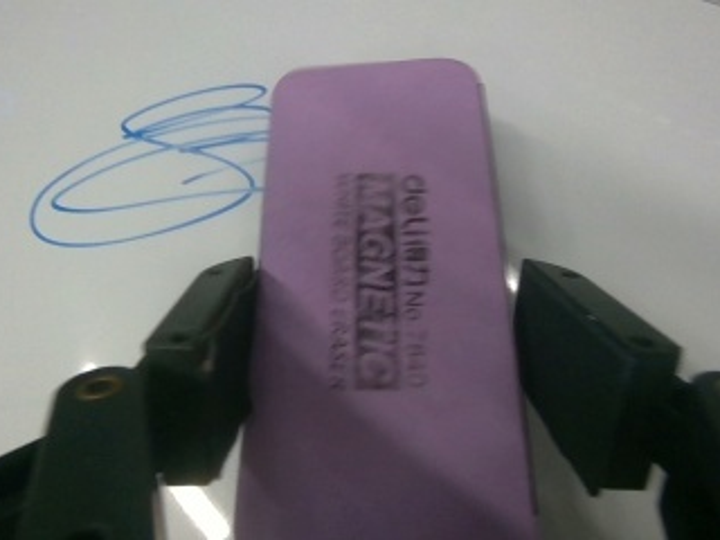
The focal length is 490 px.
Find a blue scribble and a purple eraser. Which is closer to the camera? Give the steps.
Blue scribble: pixel (203, 129), depth ~ 16.2 cm
Purple eraser: pixel (385, 446), depth ~ 8.0 cm
Depths: 8.0 < 16.2
Closer: purple eraser
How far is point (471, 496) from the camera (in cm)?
7.6
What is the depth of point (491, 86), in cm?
14.6
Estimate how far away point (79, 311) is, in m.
0.14
